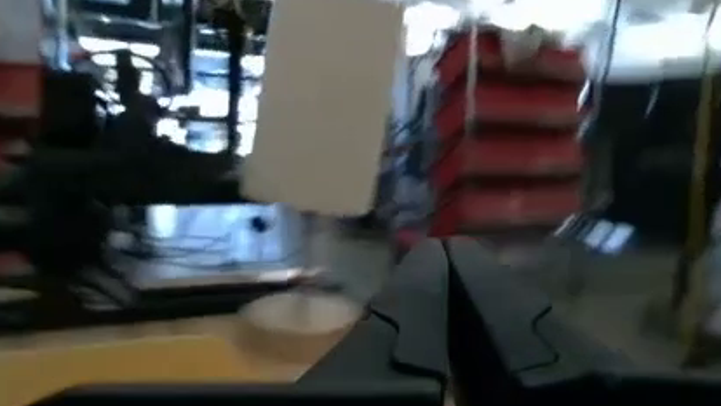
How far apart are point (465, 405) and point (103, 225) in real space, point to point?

The distance separating point (465, 405) and point (103, 225) is roughly 0.70 m.

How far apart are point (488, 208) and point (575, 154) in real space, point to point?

The distance separating point (488, 208) and point (575, 154) is roughly 0.79 m.

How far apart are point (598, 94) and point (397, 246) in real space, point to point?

The distance separating point (598, 94) and point (397, 246) is roughly 1.70 m.

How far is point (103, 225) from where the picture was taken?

The photo places point (103, 225) at a depth of 0.70 m.

